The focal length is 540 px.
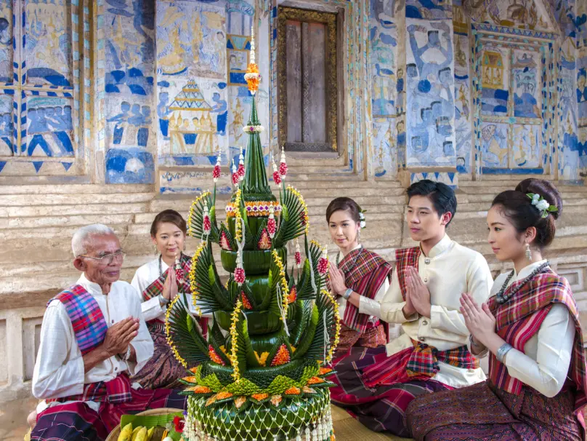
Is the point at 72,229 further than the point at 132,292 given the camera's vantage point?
Yes

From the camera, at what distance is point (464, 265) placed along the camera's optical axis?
3.01 metres

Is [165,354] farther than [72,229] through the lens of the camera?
No

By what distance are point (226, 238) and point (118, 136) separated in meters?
3.47

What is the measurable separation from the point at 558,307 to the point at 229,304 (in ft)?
4.47

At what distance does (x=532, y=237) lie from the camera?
247cm

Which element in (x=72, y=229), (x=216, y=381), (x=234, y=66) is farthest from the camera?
(x=234, y=66)

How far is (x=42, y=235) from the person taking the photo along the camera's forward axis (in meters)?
4.43

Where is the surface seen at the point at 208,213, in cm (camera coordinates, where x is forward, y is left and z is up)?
(204, 32, 3)

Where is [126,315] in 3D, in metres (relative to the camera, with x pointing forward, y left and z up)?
(2.80, 0.86, -0.49)

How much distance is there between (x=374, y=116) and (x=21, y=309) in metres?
4.10

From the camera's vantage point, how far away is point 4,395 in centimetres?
377

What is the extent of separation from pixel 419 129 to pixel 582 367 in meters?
4.23

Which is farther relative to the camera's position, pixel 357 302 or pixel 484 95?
pixel 484 95

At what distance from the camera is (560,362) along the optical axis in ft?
7.16

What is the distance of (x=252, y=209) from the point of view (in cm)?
205

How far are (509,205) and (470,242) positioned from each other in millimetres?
3294

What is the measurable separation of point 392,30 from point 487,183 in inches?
89.4

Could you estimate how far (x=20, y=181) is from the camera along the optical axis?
191 inches

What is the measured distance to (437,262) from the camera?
3.12 m

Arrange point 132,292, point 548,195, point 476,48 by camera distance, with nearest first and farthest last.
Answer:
1. point 548,195
2. point 132,292
3. point 476,48

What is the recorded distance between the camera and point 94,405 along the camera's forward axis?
2.54 m

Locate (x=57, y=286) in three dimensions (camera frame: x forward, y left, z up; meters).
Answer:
(3.90, 1.70, -0.47)
